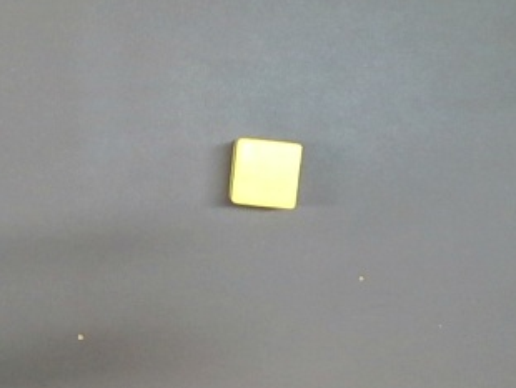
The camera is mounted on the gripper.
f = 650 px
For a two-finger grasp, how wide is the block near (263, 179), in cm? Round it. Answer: 5 cm
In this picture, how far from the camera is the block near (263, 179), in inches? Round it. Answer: 19 in
